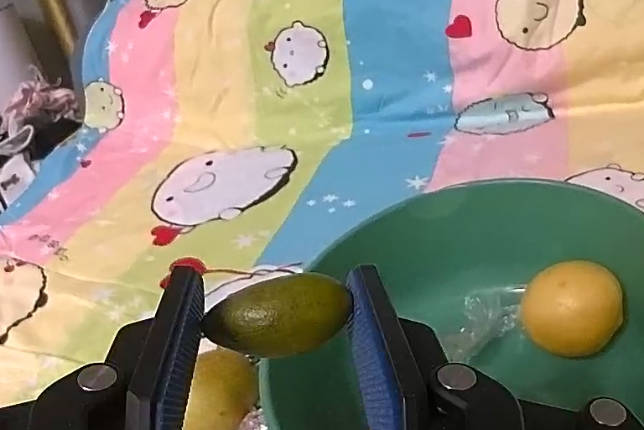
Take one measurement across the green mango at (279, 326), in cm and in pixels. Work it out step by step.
Actual size ~ 1.8 cm
Edges: (268, 280), (287, 357)
Apparent size = sqrt((287 - 268)**2 + (357 - 280)**2) = 79 px
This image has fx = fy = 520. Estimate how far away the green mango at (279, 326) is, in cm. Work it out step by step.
Distance = focal length * actual size / apparent size = 520 * 1.8 / 79 = 11.8 cm
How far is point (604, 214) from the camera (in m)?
0.23
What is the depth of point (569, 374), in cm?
22.5
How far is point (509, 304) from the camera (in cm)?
27.7
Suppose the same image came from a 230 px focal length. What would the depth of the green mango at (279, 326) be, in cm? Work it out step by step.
Distance = focal length * actual size / apparent size = 230 * 1.8 / 79 = 5.2 cm
